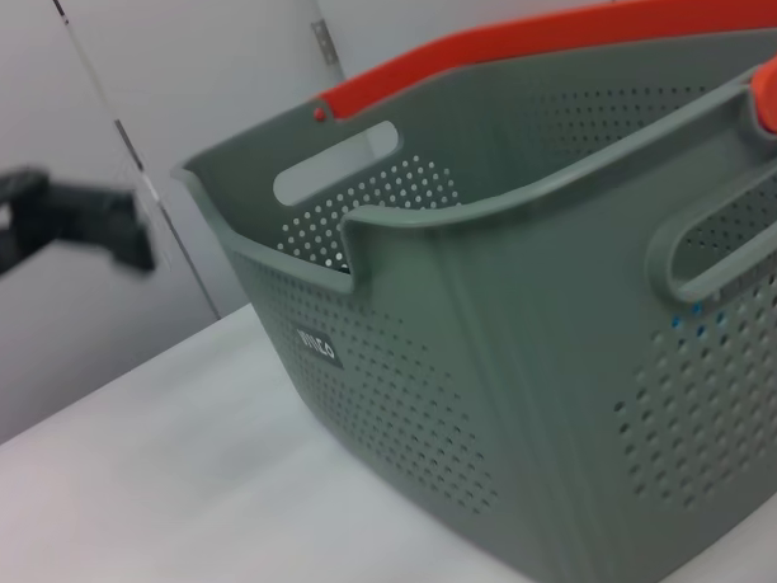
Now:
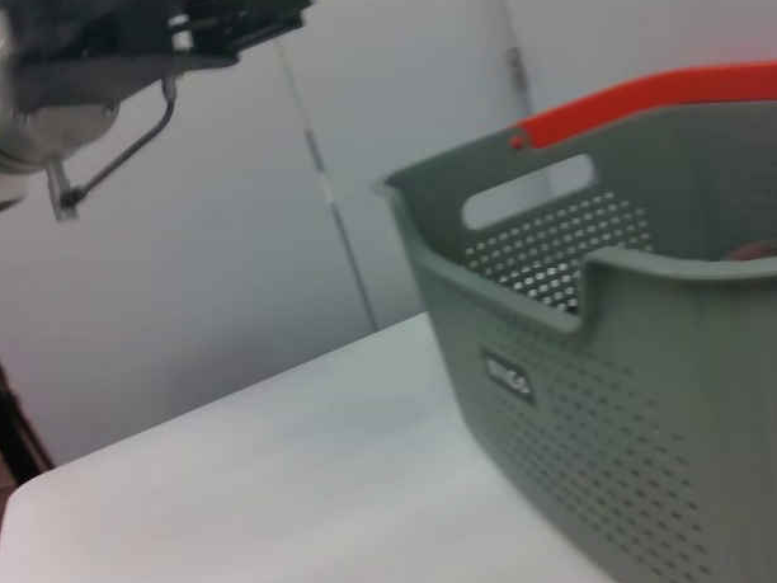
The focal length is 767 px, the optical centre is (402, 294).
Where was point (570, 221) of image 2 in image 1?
[382, 188]
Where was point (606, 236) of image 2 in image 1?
[417, 199]
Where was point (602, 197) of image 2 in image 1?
[409, 161]
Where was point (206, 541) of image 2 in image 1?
[44, 555]
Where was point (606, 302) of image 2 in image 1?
[369, 260]
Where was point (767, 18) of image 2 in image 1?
out of view
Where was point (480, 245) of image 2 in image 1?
[296, 221]
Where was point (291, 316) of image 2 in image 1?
[126, 315]
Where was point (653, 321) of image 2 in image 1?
[407, 272]
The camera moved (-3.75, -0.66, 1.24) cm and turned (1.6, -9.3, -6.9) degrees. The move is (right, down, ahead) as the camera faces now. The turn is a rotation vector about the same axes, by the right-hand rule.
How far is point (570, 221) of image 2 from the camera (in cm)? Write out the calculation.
Match in image 1: (382, 188)
Lens distortion: small
With the camera's turn undone = (382, 188) rotated by (-1.6, 9.3, 6.9) degrees = (518, 215)
Shift in x = 518 - 570 = -52 px
Pixels from centre = 518 - 402 = 116 px
Depth = (focal length * move right - pixels from centre * move ahead) / shift = (767 * (-3.75) - 116 * 1.24) / (-52) = (-2876.25 - 143.84) / (-52) = -3020.09 / (-52) = 58.1 cm
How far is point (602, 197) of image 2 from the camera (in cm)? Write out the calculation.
Match in image 1: (409, 161)
Lens distortion: small
With the camera's turn undone = (409, 161) rotated by (-1.6, 9.3, 6.9) degrees = (549, 190)
Shift in x = 549 - 602 = -53 px
Pixels from centre = 549 - 402 = 147 px
Depth = (focal length * move right - pixels from centre * move ahead) / shift = (767 * (-3.75) - 147 * 1.24) / (-53) = (-2876.25 - 182.28) / (-53) = -3058.53 / (-53) = 57.7 cm
